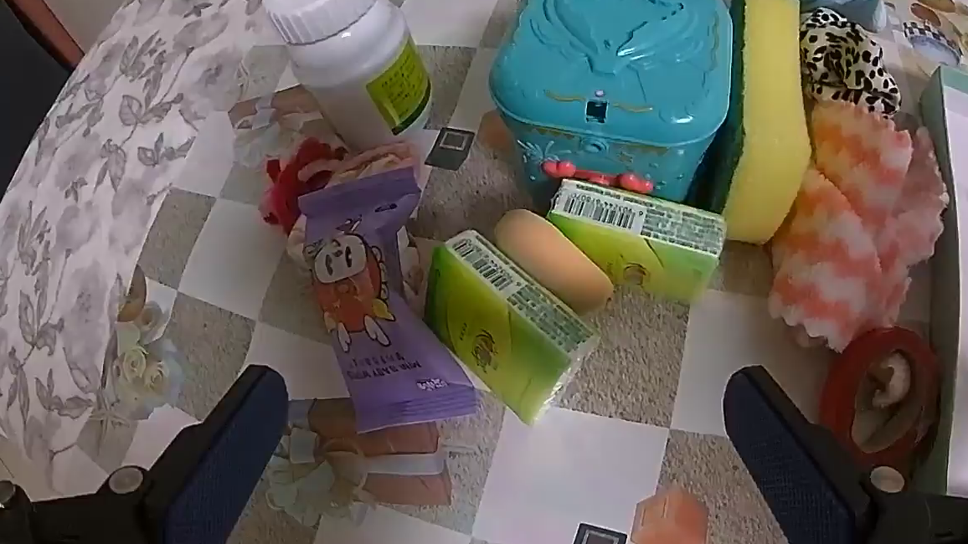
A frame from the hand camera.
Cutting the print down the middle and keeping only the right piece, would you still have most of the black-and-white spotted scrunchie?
Yes

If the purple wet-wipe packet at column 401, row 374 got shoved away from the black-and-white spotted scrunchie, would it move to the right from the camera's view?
No

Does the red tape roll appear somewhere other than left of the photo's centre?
Yes

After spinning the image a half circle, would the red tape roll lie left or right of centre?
Left

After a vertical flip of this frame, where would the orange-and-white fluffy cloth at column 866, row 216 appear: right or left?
Right

